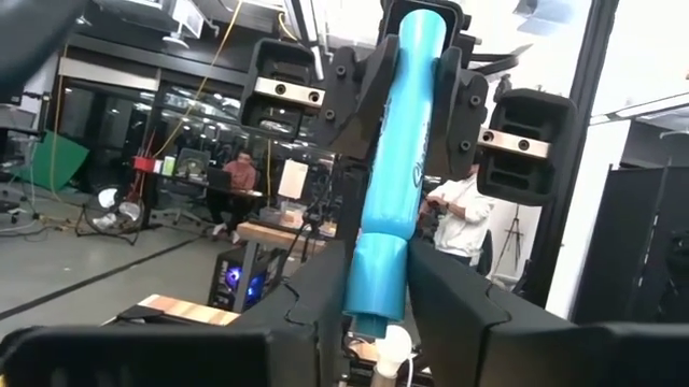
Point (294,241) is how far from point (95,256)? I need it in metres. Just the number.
2.414
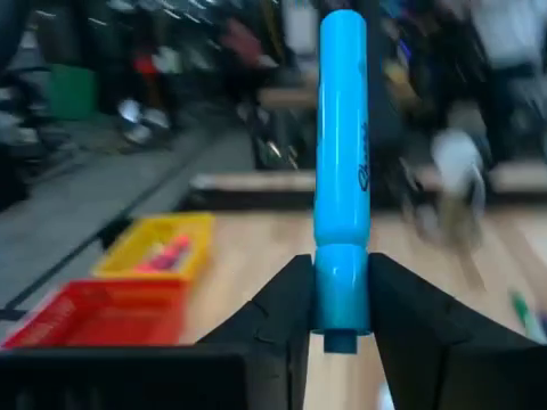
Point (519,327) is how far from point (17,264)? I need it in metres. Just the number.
2.667
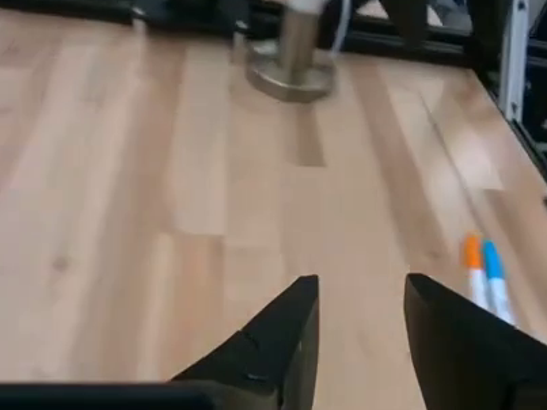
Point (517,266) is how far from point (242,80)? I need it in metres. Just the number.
0.320
